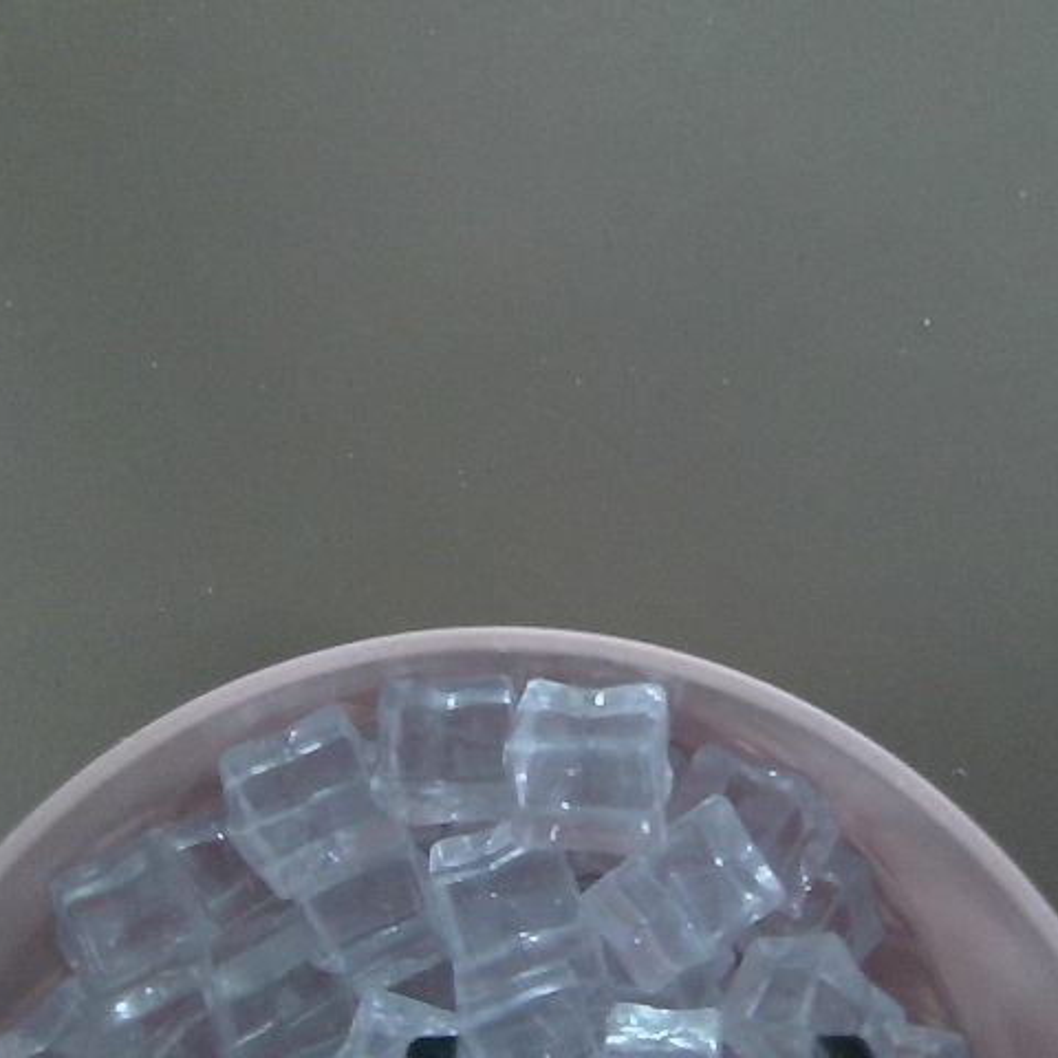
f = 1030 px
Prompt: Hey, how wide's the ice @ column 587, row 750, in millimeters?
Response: 26 mm

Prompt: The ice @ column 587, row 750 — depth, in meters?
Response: 0.161 m

